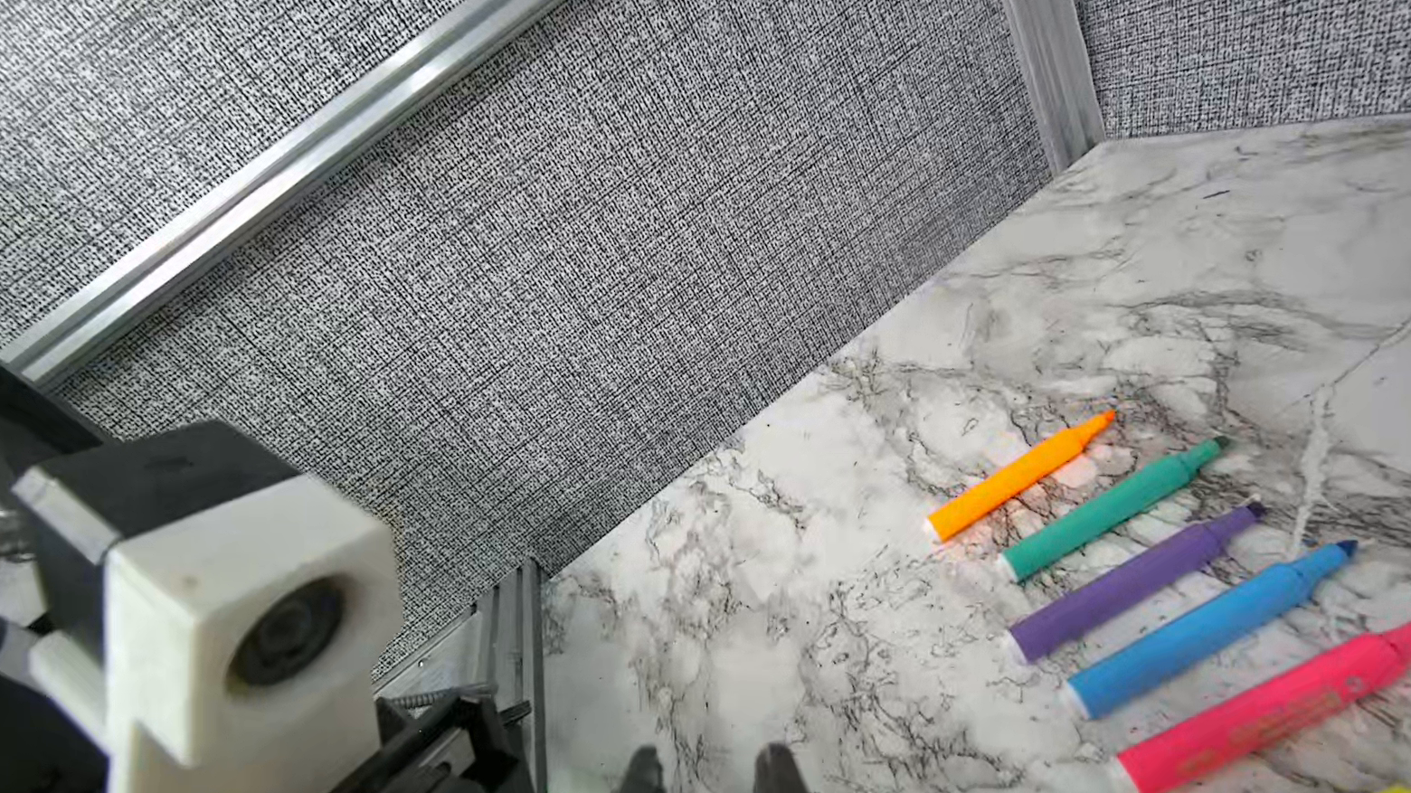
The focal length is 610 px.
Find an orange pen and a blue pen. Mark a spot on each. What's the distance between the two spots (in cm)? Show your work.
Orange pen: at (1063, 446), depth ≈ 34.4 cm
Blue pen: at (1280, 589), depth ≈ 23.2 cm
Gap across the image ≈ 5.5 cm
Depth gap = 34.4 - 23.2 = 11.2 cm
Total distance = √(gap across the image² + depth gap²) = √(5.5² + 11.2²) = 12.5 cm
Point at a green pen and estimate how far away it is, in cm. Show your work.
Pixel: (1171, 472)
Edges: (1005, 570), (1227, 440)
Apparent span = √((1227 - 1005)² + (570 - 440)²) = 257 px
True span ≈ 11.9 cm
Depth = focal length × true span / apparent span = 610 × 11.9 / 257 = 28.2 cm
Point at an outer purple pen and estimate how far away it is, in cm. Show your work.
Pixel: (1196, 543)
Edges: (1017, 646), (1263, 508)
Apparent span = √((1263 - 1017)² + (646 - 508)²) = 282 px
True span ≈ 11.7 cm
Depth = focal length × true span / apparent span = 610 × 11.7 / 282 = 25.3 cm
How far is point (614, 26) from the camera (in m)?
0.524
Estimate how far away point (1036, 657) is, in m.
0.275
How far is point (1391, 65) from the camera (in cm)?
42.6
